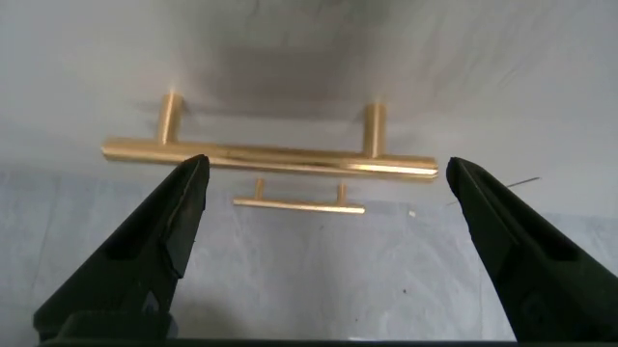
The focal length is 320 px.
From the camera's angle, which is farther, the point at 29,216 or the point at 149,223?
the point at 29,216

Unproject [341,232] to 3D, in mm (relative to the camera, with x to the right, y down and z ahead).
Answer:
(62, 106, 557)

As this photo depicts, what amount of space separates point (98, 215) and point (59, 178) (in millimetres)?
106

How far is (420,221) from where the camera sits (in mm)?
549

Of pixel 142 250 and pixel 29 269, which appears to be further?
pixel 29 269

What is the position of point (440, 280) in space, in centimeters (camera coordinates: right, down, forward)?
(22.9, 18.3, 53.5)

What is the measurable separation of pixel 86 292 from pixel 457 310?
57.7 cm

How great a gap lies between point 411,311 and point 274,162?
1.562ft

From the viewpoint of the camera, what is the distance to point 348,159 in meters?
0.167

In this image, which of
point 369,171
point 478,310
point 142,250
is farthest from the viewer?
point 478,310

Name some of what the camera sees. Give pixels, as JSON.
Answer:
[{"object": "bottom drawer handle", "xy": [300, 203]}]

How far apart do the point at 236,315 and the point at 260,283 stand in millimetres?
67

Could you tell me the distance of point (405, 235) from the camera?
549mm

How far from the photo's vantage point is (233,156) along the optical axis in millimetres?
171

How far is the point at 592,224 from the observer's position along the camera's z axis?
53.0 cm

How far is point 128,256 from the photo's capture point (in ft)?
0.327

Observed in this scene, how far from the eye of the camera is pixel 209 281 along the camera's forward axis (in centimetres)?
55.9

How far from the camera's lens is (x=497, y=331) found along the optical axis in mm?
517
